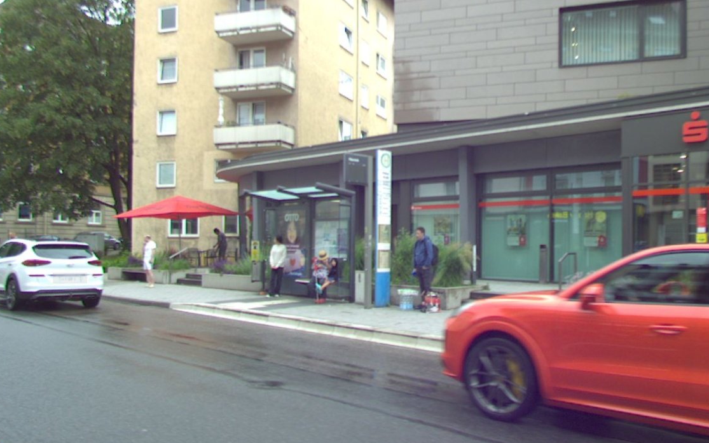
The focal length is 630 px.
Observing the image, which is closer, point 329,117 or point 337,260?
point 337,260

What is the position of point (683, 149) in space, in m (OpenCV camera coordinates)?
(7.04, -1.50, 13.09)

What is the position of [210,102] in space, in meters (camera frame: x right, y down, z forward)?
(-7.37, -6.02, 33.55)

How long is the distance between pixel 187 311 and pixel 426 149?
830 cm

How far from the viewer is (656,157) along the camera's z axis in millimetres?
14365

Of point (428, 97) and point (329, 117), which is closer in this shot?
point (428, 97)

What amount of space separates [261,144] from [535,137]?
16843 millimetres

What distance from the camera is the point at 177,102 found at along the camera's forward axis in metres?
34.4

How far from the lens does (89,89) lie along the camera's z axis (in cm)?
3533

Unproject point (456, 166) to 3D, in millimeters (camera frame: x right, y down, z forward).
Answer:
(3034, -1606, 18694)

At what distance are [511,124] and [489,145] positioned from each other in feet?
5.51

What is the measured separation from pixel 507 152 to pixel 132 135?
89.7 feet

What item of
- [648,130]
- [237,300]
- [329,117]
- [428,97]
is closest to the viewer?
[648,130]

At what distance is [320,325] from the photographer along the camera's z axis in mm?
11863

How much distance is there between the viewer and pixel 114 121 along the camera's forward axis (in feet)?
120

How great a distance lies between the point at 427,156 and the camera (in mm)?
19464

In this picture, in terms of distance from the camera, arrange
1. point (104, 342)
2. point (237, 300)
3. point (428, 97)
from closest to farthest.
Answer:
point (104, 342) → point (237, 300) → point (428, 97)

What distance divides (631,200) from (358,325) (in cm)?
696

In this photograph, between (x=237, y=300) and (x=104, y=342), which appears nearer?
(x=104, y=342)

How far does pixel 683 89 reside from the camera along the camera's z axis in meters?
14.0

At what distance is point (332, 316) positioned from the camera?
12.8m

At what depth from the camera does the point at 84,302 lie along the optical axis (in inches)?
601

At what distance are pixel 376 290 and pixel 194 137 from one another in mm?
22328
